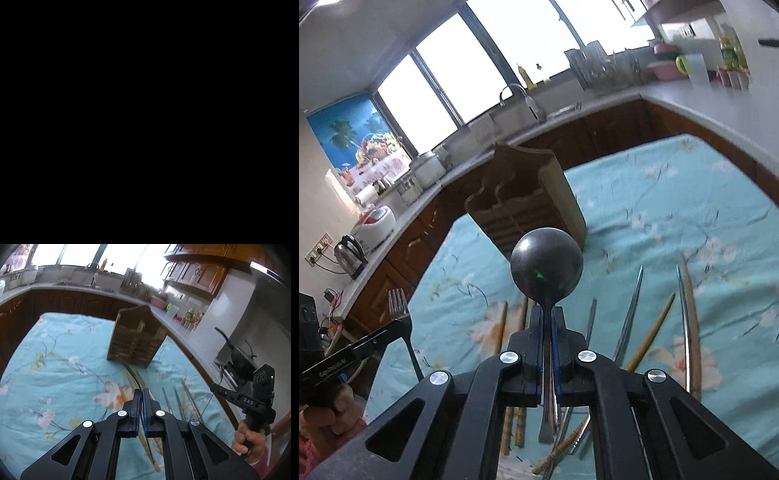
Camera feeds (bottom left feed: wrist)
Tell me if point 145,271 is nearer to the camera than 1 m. Nope
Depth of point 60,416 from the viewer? 15.6 cm, roughly.
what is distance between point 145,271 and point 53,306 About 152.5 cm, straight-line.
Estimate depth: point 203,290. It's 77.9 cm away.
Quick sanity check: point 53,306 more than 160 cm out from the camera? Nope
